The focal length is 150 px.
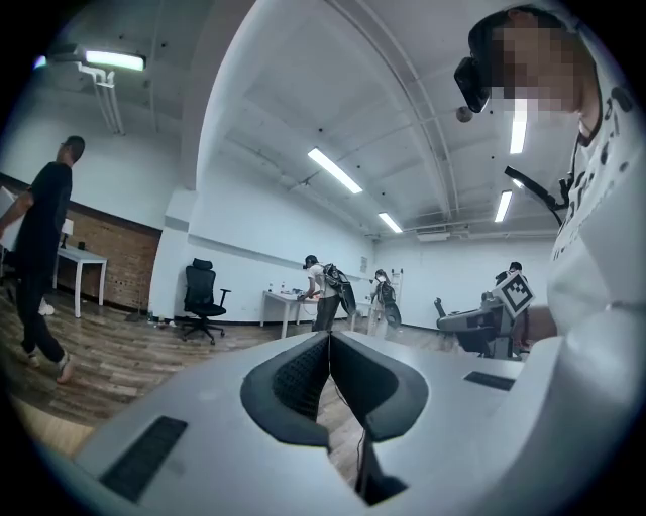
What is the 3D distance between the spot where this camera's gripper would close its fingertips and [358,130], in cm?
286.6

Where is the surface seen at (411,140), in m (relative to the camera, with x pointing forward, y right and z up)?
(2.015, 1.417, 1.984)

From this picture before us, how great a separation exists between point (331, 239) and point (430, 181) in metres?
2.882

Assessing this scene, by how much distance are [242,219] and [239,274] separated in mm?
1054

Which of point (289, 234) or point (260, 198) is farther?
point (289, 234)

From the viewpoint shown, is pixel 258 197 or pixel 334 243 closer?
pixel 258 197

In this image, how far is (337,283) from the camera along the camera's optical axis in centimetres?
204.9

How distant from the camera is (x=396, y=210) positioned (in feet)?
13.786

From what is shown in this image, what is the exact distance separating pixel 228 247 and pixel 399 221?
16.013 feet

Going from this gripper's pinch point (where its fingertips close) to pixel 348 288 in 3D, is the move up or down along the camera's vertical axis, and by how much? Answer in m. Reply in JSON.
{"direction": "down", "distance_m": 0.386}

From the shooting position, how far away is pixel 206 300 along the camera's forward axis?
2.044m

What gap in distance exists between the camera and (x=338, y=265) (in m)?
4.482

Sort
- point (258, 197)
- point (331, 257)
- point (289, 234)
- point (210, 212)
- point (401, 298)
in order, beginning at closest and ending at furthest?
1. point (210, 212)
2. point (258, 197)
3. point (289, 234)
4. point (331, 257)
5. point (401, 298)

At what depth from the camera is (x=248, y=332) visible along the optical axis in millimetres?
2403

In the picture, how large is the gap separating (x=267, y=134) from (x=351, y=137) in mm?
1431

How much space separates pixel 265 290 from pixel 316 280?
1456 mm

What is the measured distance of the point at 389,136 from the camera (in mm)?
2045

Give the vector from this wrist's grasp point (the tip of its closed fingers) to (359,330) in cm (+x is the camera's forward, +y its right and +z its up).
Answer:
(363.3, 84.3, -185.2)

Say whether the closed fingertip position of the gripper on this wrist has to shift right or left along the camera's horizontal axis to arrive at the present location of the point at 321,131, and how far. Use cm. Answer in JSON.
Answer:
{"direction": "left", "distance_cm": 10.4}

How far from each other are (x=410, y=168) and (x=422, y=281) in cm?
351.0

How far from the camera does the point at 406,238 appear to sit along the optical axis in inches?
204.79

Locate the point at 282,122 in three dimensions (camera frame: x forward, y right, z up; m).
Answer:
(1.903, -0.716, 2.151)

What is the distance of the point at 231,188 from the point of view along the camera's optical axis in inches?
95.93

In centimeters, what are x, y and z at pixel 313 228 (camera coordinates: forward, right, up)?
(384.2, -35.3, 75.1)

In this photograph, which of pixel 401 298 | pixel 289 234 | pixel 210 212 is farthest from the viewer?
pixel 401 298

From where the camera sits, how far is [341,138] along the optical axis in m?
2.200

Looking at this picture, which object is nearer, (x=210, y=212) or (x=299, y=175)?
(x=210, y=212)
